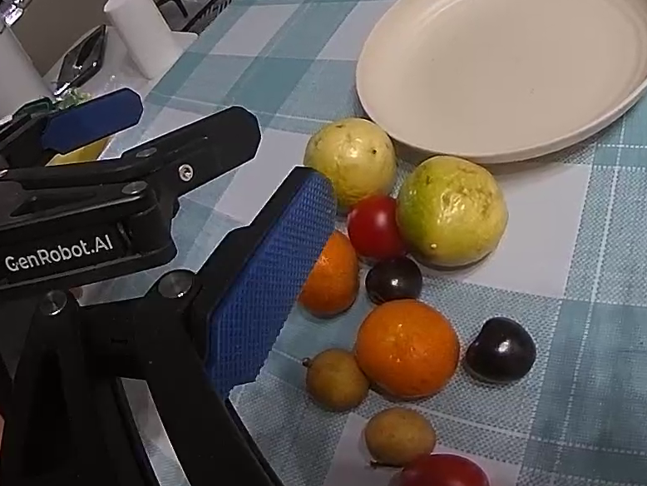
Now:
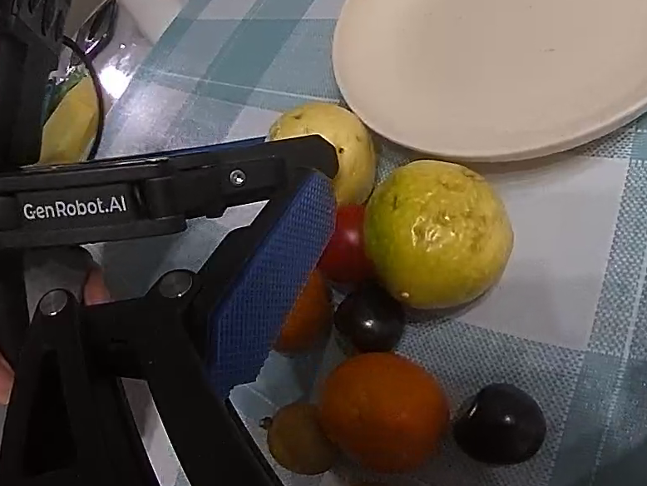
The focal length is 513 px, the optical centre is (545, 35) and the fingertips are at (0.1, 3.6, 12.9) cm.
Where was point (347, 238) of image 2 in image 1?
[376, 219]
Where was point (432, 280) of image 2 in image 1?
[454, 236]
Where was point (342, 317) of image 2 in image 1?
[370, 280]
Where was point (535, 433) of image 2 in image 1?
[527, 355]
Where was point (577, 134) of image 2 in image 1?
[551, 141]
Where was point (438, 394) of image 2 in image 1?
[451, 331]
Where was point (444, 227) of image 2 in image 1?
[463, 197]
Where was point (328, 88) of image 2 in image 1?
[346, 114]
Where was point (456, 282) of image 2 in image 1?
[471, 240]
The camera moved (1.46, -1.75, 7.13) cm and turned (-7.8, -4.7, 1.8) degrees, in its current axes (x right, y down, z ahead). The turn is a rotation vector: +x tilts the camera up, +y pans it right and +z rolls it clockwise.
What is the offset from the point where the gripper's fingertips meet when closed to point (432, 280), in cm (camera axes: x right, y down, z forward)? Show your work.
Match in image 1: (454, 236)
Lens distortion: large, but it has little effect on this depth
With the camera's turn undone = (454, 236) rotated by (7.8, 4.7, -1.8) degrees = (505, 159)
Shift in y = 159 − 280 = -121 px
Pixels from centre = 159 − 35 = 124 px
Depth = (focal length × move down − pixels from centre × move ahead) ÷ shift = (513 × (-1.75) − 124 × 7.13) ÷ (-121) = (-897.75 − 884.12) ÷ (-121) = -1781.87 ÷ (-121) = 14.7 cm
Right of the camera ≈ -3.6 cm
Down from the camera ≈ 7.8 cm
Offset = (right, down, depth) − fingertips = (-3.6, 7.8, 14.7) − (0.1, 3.6, 12.9) = (-3.7, 4.2, 1.8) cm
Would the fingertips close on that exact spot? no
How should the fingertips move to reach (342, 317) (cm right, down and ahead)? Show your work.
Match in image 1: (370, 280)
Lens distortion: too large to triangulate
Depth ≈ 14.9 cm
Right of the camera ≈ -7.1 cm
Down from the camera ≈ 9.8 cm
Offset = (right, down, depth) − fingertips = (-7.1, 9.8, 14.9) − (0.1, 3.6, 12.9) = (-7.2, 6.2, 2.0) cm
Would the fingertips close on that exact spot? no
